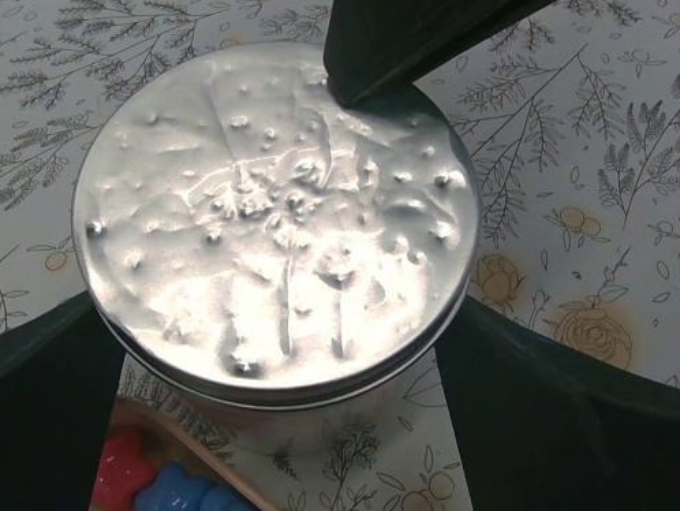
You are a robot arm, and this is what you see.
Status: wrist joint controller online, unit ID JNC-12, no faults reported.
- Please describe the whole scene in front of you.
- A round container with a bumpy, dented silver top sits in the middle of the view, with dark gripper fingers around it. The surface below is pale and printed with line-drawn leaves, branches and yellowish flowers. At the bottom left, part of a brownish tray or dish holds shiny red and blue objects.
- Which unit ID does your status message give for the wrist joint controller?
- The unit ID is JNC-12.
- The lid @ (276, 260) width? Use centimetres. A rough figure will do.
- Around 8 cm.
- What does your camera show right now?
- I see a round container with a dented, shiny silver top between dark gripper fingers, above a surface with a floral pattern.
